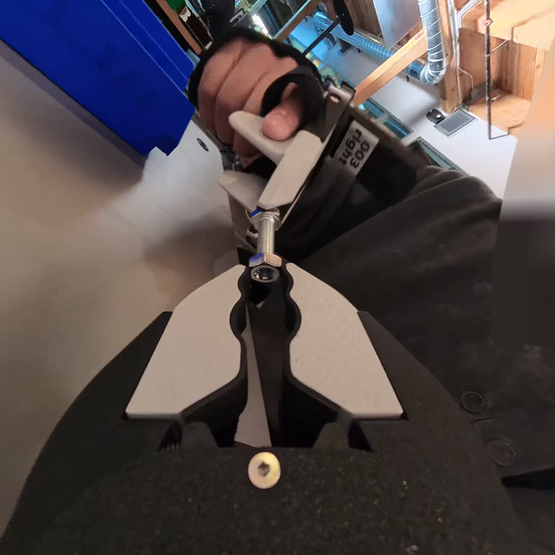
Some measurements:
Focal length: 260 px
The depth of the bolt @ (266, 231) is 0.147 m.
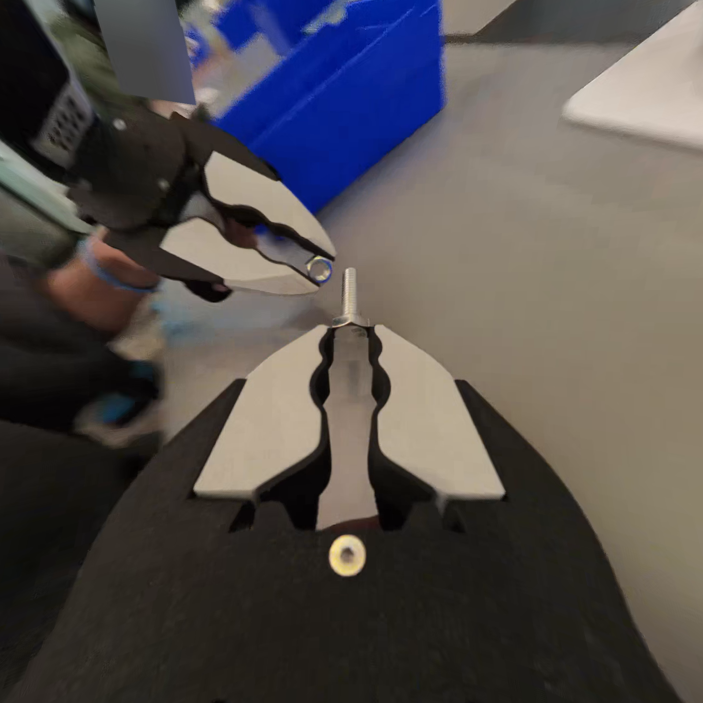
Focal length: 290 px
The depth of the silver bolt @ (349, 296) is 0.141 m.
